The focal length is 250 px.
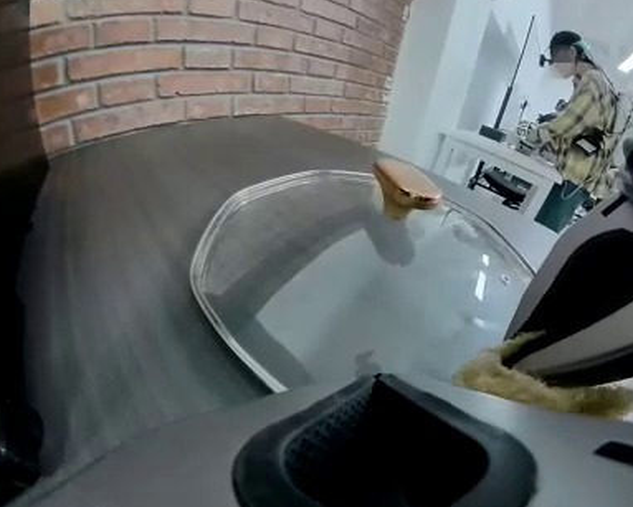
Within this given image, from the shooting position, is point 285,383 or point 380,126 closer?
point 285,383

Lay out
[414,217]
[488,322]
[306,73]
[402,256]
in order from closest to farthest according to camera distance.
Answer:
[488,322] → [402,256] → [414,217] → [306,73]

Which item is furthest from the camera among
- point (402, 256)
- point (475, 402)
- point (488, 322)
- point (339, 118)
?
point (339, 118)

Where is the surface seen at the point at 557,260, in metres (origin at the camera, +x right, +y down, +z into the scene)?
(0.128, 0.004, 0.095)

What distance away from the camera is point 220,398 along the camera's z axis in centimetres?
11.5

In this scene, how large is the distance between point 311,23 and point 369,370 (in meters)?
0.850

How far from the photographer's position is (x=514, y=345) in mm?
94

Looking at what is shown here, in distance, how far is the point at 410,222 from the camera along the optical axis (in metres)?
0.262

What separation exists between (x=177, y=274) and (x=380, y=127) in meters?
1.126

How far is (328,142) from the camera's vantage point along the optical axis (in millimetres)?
489

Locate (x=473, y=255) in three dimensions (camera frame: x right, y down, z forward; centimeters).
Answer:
(15.6, 0.2, 21.7)

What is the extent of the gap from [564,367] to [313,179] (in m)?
0.314

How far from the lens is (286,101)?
2.256 feet

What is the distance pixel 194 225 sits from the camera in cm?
22.7

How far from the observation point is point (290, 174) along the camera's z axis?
0.335m

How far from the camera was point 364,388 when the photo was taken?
0.095 metres

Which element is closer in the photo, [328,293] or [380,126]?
[328,293]

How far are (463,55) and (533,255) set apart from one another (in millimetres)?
1159

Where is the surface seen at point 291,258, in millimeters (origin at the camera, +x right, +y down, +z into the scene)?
(-20, 4, 200)

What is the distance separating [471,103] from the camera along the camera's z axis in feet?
4.086

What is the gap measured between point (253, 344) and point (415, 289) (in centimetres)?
12.1

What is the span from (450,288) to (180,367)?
0.193 metres
